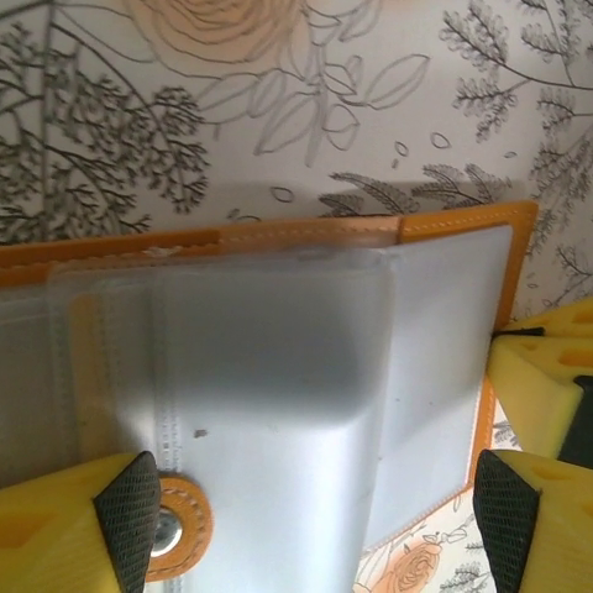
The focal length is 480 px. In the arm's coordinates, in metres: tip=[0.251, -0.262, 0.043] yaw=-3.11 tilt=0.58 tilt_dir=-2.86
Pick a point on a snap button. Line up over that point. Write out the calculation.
Snap button: at (168, 531)
Going straight down, the gripper lands at: (291, 447)
Gap right in the image ~ -0.026 m
Gap up in the image ~ -0.013 m
Image right, in the arm's axes = (cos(yaw), sin(yaw)) = (cos(-3.11), sin(-3.11)) = (-1.000, -0.032)
Image up, in the arm's axes = (-sin(yaw), cos(yaw)) = (0.032, -1.000)
Move = gap right * image right + gap up * image up = -0.026 * (-1.000, -0.032) + (-0.013) * (0.032, -1.000) = (0.026, 0.014) m
Goal = tip + move = (0.251, -0.262) + (0.026, 0.014) = (0.277, -0.248) m
Length of the move = sqrt(0.026**2 + 0.014**2) = 0.030 m
Lined up before the move (within 0.02 m)? 0.030 >= 0.02, so no
